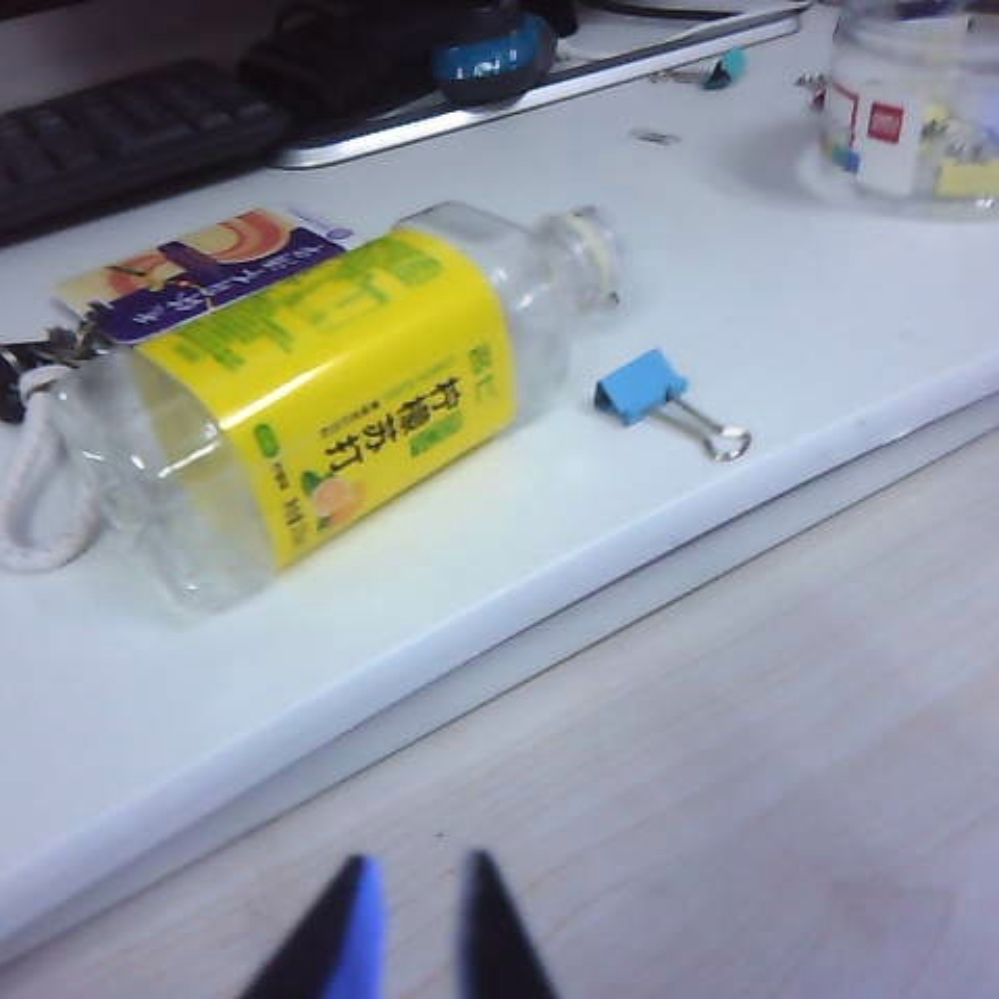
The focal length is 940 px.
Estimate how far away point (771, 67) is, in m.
0.501
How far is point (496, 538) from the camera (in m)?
0.252
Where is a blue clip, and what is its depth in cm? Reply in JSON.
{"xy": [635, 390], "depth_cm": 28.5}
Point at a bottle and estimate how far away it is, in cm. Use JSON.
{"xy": [234, 438], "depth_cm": 21.4}
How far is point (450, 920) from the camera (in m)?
0.235
